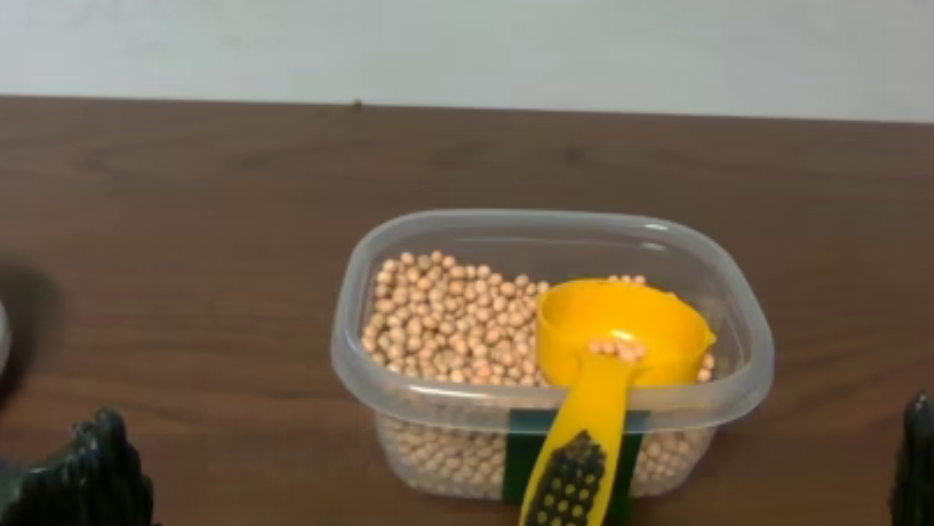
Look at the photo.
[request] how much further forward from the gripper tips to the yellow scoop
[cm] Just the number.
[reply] 19.3
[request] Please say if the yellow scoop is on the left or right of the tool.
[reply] right
